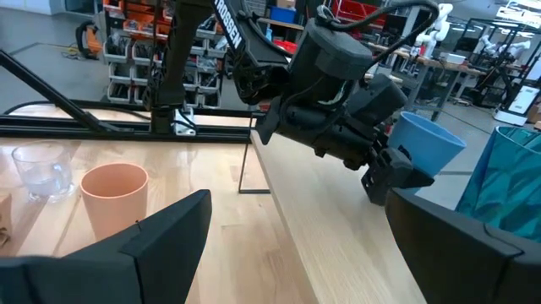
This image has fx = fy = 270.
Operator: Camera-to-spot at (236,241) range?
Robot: I'd estimate 18.1 inches.
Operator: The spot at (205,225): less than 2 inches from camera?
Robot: No
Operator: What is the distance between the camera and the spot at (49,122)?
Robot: Roughly 25.1 inches.
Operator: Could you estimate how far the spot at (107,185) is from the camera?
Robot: I'd say 14.4 inches.
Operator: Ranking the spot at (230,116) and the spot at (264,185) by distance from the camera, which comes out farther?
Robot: The spot at (230,116) is farther.
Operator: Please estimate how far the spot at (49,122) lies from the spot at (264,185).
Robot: My estimate is 20.8 inches.
